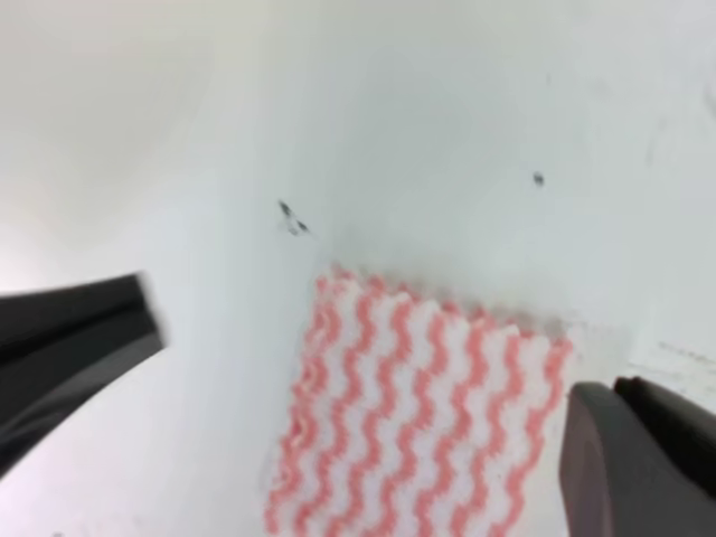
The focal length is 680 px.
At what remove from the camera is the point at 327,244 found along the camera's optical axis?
10.99 inches

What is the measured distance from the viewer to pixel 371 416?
274 mm

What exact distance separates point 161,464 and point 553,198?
20.4 centimetres

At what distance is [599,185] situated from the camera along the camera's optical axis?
24.8cm

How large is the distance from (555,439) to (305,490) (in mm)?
103

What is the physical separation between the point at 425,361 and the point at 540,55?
0.122m

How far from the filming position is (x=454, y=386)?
264mm

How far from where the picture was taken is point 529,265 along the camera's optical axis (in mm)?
256

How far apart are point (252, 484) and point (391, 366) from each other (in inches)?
3.24

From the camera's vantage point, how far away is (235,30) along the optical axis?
0.948 feet

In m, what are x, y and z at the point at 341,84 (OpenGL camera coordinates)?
(-0.002, 0.082, -0.276)

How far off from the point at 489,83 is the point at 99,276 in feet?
0.630

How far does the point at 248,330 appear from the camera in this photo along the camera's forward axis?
0.958 ft

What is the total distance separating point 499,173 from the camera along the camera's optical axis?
0.846ft

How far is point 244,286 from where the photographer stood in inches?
11.50

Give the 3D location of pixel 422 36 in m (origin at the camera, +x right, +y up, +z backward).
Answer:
(0.030, 0.098, -0.265)

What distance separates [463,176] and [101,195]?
0.166 metres

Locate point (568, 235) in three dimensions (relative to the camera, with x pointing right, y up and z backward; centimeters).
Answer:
(8.2, 1.9, -25.2)
